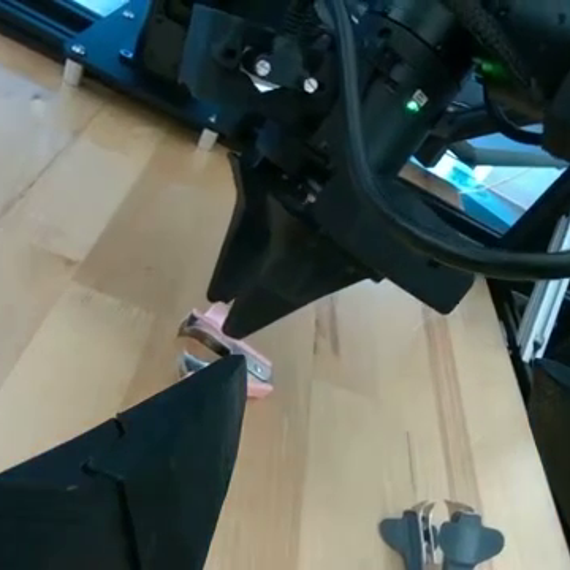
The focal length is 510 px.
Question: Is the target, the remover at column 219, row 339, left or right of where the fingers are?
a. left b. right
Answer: a

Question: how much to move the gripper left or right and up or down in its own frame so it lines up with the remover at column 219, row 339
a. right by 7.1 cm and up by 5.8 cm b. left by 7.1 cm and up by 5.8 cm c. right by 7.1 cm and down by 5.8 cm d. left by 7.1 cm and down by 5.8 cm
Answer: d

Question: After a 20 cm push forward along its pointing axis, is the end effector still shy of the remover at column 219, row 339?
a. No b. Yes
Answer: a

